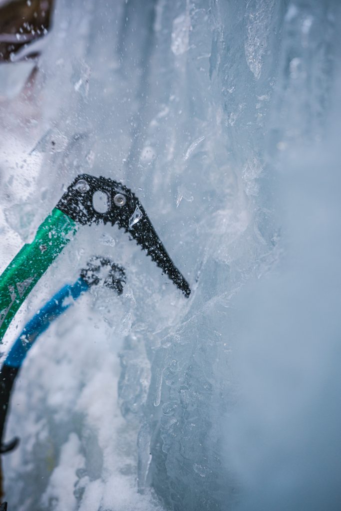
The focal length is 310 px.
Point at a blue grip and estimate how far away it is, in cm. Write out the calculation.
Location: (43, 321)
Edges: (4, 364), (81, 278)
Apparent size = √((81 - 4)² + (364 - 278)²) = 115 px
Actual size ≈ 17.0 cm
Depth = focal length × actual size / apparent size = 310 × 17.0 / 115 = 45.8 cm
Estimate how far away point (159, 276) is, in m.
0.459
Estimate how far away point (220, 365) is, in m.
0.482
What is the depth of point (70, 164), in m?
0.411
